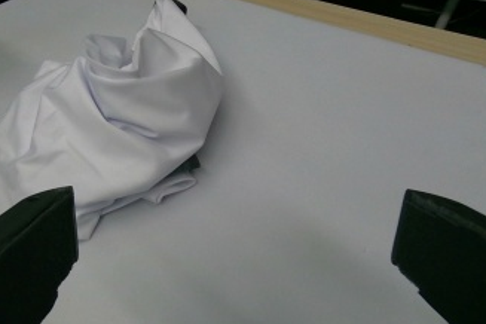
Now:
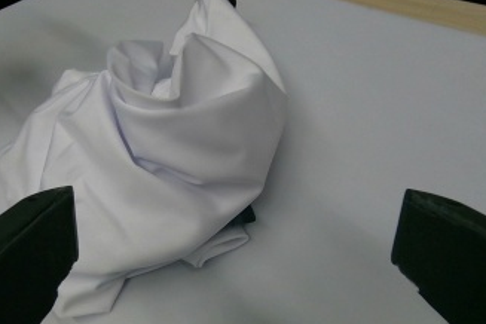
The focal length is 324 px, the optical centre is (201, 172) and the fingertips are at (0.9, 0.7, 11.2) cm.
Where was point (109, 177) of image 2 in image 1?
[86, 134]
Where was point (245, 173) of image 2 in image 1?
[190, 129]
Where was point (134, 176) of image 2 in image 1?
[106, 132]
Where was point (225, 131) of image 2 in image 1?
[174, 96]
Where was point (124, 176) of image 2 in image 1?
[98, 132]
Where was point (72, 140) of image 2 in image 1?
[55, 108]
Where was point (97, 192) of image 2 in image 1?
[77, 146]
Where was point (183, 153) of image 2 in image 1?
[143, 112]
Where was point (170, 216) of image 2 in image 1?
[133, 160]
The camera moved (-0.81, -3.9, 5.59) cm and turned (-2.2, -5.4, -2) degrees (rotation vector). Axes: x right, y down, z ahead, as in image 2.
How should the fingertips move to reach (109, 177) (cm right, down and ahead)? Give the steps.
Same point in image 1: (86, 134)
Lens distortion: small
Corrected for the turn = (86, 134) rotated by (2.2, 5.4, 2) degrees = (120, 119)
Shift in y = 119 - 177 = -58 px
Pixels from centre = 119 - 172 = -53 px
Depth = (focal length * move down - pixels from centre * move ahead) / shift = (324 * (-3.9) - (-53) * 5.59) / (-58) = (-1263.6 - (-296.27)) / (-58) = -967.33 / (-58) = 16.7 cm
Right of the camera = (x - centre x) * depth / focal length = (109 - 201) * 16.7 / 324 = -4.7 cm
Down from the camera = (y - centre y) * depth / focal length = (177 - 172) * 16.7 / 324 = 0.3 cm
From the fingertips = (right, down, depth) - fingertips = (-4.7, 0.3, 16.7) - (0.9, 0.7, 11.2) = (-5.6, -0.4, 5.5) cm
Between the fingers? no
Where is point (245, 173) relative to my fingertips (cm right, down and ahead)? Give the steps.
Same point in image 1: (190, 129)
Lens distortion: small
Corrected for the turn = (190, 129) rotated by (2.2, 5.4, 2) degrees = (222, 116)
Shift in y = 116 - 173 = -57 px
Pixels from centre = 116 - 172 = -56 px
Depth = (focal length * move down - pixels from centre * move ahead) / shift = (324 * (-3.9) - (-56) * 5.59) / (-57) = (-1263.6 - (-313.04)) / (-57) = -950.56 / (-57) = 16.7 cm
Right of the camera = (x - centre x) * depth / focal length = (245 - 201) * 16.7 / 324 = 2.3 cm
Down from the camera = (y - centre y) * depth / focal length = (173 - 172) * 16.7 / 324 = 0.1 cm
From the fingertips = (right, down, depth) - fingertips = (2.3, 0.1, 16.7) - (0.9, 0.7, 11.2) = (1.4, -0.6, 5.5) cm
Between the fingers? no
